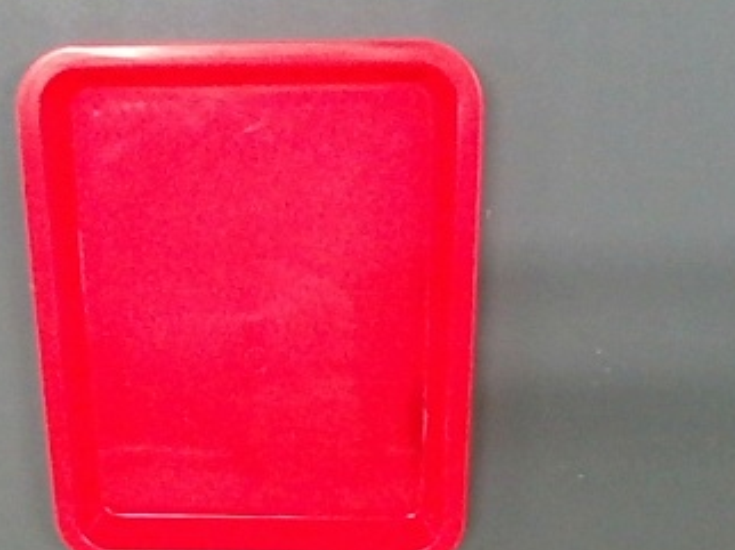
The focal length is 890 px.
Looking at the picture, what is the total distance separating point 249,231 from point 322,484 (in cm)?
17.5

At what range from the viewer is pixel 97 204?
532 millimetres

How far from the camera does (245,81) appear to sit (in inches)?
20.30

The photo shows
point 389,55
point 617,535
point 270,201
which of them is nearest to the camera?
point 389,55

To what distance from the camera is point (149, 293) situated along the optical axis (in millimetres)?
546

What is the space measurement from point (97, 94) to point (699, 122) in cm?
35.6

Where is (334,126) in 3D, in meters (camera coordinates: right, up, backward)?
(-0.021, 0.088, -0.528)

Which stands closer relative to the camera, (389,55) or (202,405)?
(389,55)

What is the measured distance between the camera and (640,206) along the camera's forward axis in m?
0.550

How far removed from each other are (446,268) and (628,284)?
0.385ft

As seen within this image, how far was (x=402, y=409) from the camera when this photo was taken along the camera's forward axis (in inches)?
22.43

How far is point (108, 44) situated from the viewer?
20.13 inches

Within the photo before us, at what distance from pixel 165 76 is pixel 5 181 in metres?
0.120

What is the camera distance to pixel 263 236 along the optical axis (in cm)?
54.1

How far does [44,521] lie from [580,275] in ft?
1.273

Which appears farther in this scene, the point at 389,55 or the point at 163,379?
the point at 163,379

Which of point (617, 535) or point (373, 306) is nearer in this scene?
point (373, 306)

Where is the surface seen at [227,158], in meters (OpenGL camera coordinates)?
(-0.085, 0.070, -0.529)

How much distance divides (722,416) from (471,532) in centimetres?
17.8

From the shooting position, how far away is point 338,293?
0.551 metres

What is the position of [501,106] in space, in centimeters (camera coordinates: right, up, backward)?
(7.7, 9.9, -53.2)

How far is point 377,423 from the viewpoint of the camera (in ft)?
1.874

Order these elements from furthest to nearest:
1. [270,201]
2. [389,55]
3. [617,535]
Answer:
1. [617,535]
2. [270,201]
3. [389,55]
